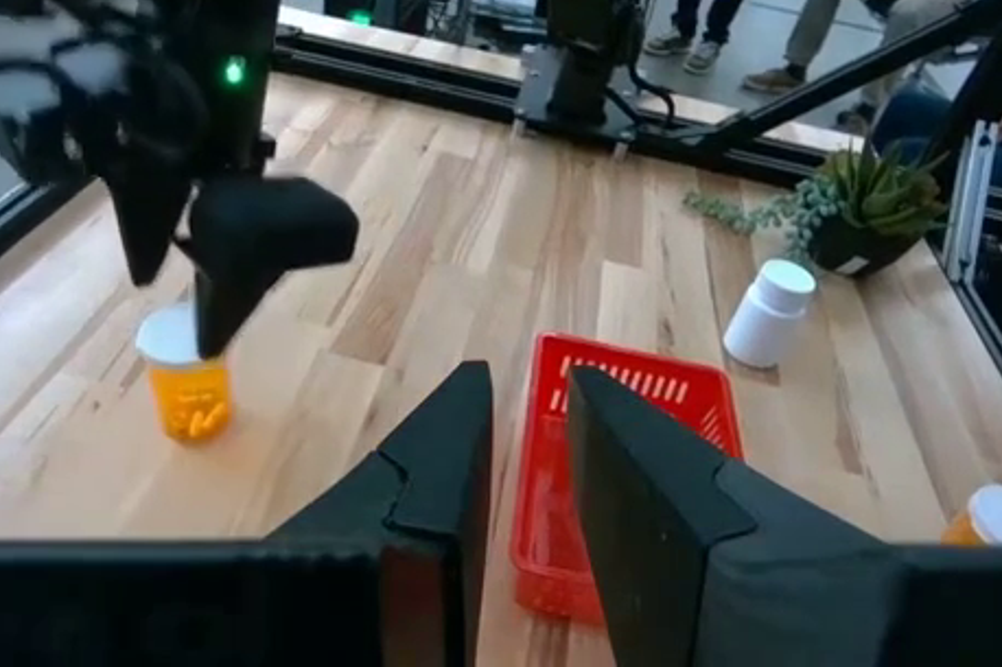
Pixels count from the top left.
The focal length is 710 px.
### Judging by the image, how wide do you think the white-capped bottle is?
To grasp the white-capped bottle, the gripper must open about 4.0 centimetres.

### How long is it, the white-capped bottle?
Along its longest axis, the white-capped bottle measures 7.8 centimetres.

